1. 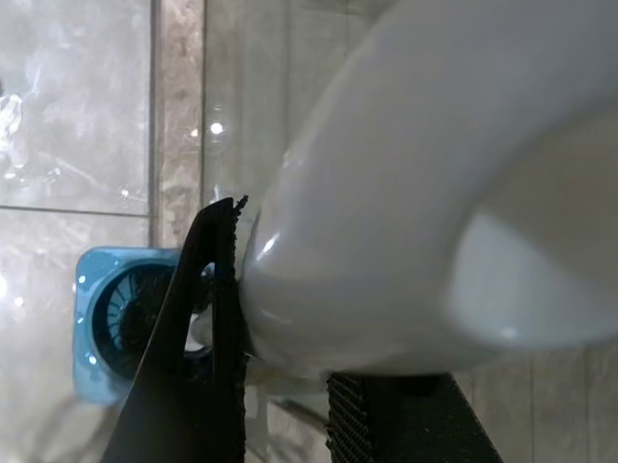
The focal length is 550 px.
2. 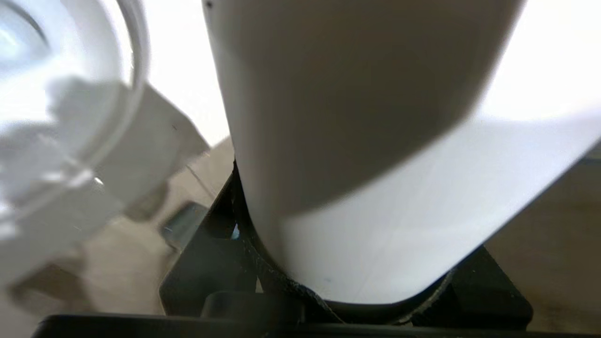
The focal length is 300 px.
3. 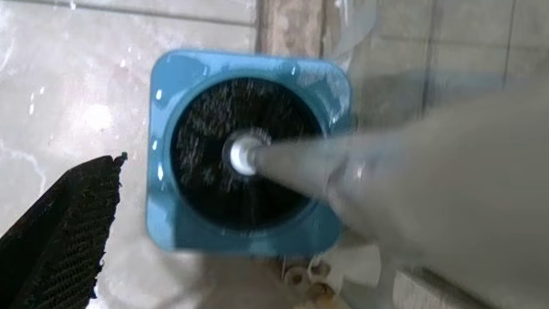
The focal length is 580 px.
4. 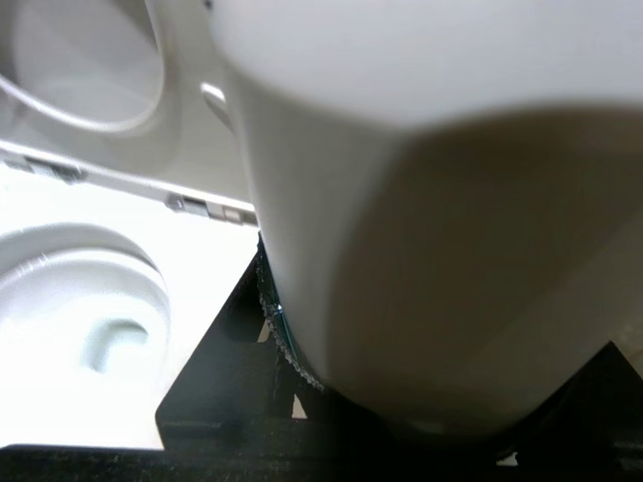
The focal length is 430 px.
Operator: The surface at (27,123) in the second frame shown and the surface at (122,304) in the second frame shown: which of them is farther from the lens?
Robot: the surface at (122,304) in the second frame shown
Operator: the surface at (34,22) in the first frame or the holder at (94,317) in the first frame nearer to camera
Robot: the holder at (94,317) in the first frame
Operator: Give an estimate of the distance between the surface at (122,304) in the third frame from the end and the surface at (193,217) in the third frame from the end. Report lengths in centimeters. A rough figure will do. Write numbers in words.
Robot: twenty-four centimetres
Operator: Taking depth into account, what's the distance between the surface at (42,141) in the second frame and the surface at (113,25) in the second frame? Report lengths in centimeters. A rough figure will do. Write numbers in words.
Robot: sixteen centimetres
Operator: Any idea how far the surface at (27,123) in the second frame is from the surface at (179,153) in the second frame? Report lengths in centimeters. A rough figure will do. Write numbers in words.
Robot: nineteen centimetres
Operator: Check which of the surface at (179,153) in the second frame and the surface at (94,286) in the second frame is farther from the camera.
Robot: the surface at (94,286) in the second frame
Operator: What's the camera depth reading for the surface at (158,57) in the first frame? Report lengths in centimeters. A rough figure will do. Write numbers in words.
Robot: fifty-three centimetres
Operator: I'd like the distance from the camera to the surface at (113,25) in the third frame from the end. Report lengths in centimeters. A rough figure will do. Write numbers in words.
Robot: thirty-one centimetres
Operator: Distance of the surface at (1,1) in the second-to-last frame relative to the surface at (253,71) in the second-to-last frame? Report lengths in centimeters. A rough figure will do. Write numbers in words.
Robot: twenty-five centimetres
